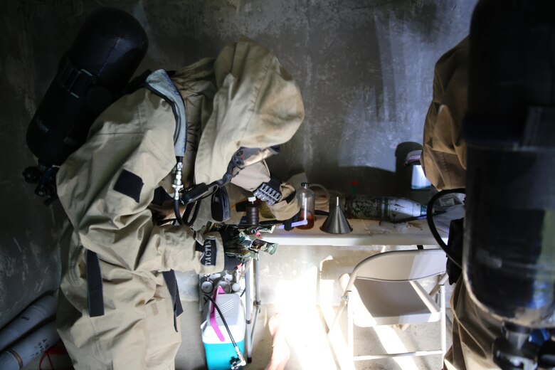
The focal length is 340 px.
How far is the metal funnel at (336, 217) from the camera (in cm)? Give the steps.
Opposite edges: (336, 195), (336, 234)
Actual size ~ 18.5 cm
Size in pixels = 234 - 195 = 39 px
Distance = focal length * actual size / size in pixels = 340 * 18.5 / 39 = 161.3 cm
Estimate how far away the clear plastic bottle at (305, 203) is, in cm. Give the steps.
Opposite edges: (306, 182), (306, 229)
Actual size ~ 24.5 cm
Size in pixels = 229 - 182 = 47 px
Distance = focal length * actual size / size in pixels = 340 * 24.5 / 47 = 177.2 cm
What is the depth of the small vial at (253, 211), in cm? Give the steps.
Opposite edges: (252, 196), (252, 226)
Actual size ~ 14.5 cm
Size in pixels = 226 - 196 = 30 px
Distance = focal length * actual size / size in pixels = 340 * 14.5 / 30 = 164.3 cm
